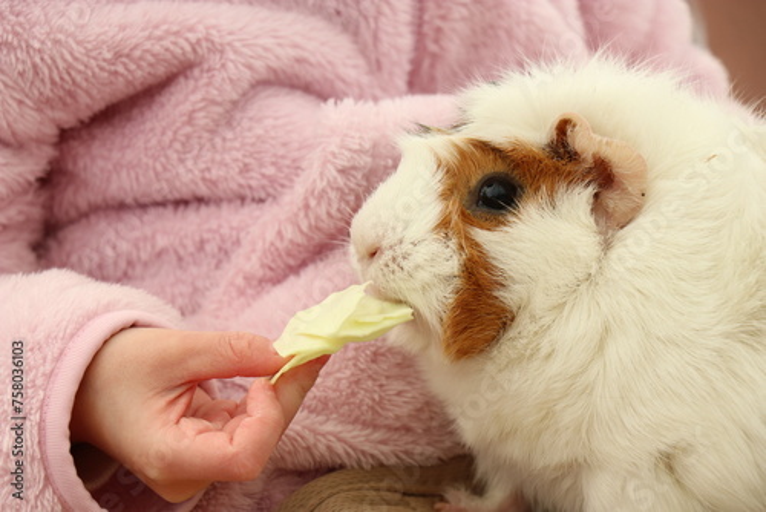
**Question:** How far from the camera would you say the pale green vegetable piece at pixel [337, 325] is?
**Answer:** 35.8 cm

**Question:** How far from the camera would you say the spot at pixel [45, 91] is?
**Answer:** 49.1 cm

**Question:** How far from the camera would you say the spot at pixel [536, 206] is?
**Answer:** 35.8 cm

**Question:** How far from the camera would you say the spot at pixel [748, 390] is?
**Answer:** 33.2 cm

**Question:** How far from the camera would you say the spot at pixel [582, 141] is?
**Answer:** 35.5 cm

